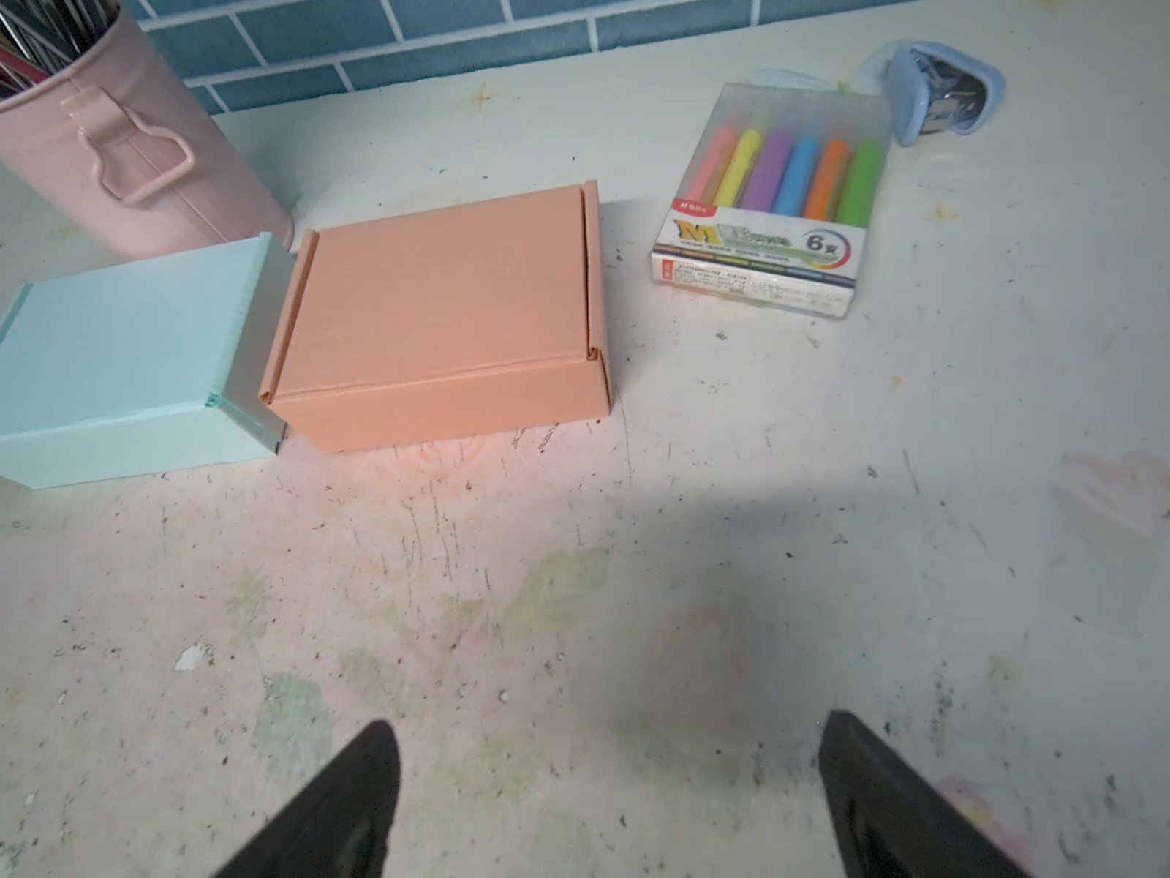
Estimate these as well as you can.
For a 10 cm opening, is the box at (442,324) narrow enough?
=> no
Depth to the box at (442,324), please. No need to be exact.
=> approx. 23 cm
